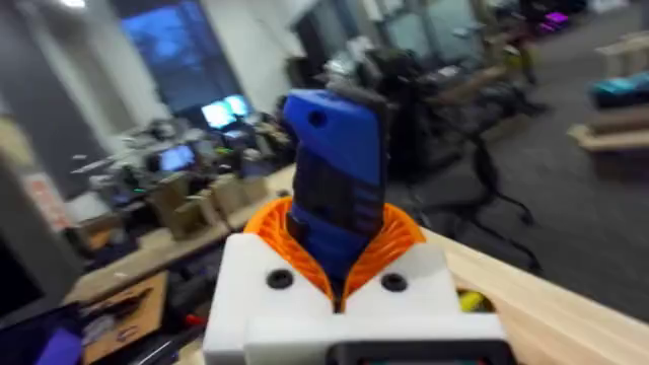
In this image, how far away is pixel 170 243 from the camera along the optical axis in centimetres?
201.1

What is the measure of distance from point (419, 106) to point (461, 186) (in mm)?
905

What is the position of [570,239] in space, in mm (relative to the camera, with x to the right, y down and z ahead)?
(1304, 339, 2002)

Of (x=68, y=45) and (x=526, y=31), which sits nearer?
(x=68, y=45)

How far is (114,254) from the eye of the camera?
2.194m

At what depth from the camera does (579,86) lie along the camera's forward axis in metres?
4.276

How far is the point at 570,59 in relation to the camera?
496.1 cm

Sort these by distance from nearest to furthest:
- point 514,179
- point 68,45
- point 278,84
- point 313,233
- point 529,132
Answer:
1. point 313,233
2. point 514,179
3. point 529,132
4. point 68,45
5. point 278,84

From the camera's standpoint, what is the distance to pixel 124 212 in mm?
3081

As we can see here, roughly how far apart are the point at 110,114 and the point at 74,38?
953 millimetres

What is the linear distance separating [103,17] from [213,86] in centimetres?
149.6

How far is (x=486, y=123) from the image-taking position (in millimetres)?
3754

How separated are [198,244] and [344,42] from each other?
4.274 meters

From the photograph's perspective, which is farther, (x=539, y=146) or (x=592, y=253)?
(x=539, y=146)

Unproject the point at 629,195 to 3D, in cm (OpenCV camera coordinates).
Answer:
(175.4, 10.6, 216.4)

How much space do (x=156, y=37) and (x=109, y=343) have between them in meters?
4.630

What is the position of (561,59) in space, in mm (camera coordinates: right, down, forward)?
(3198, -1625, 5100)

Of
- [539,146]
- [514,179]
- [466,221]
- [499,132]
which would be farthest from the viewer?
[499,132]

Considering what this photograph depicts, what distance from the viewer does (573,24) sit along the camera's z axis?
5.103 metres

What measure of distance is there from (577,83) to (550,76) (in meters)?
0.774

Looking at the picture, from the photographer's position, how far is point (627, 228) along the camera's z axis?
75.06 inches

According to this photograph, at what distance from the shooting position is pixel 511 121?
13.677 ft

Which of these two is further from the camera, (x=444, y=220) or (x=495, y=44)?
(x=495, y=44)
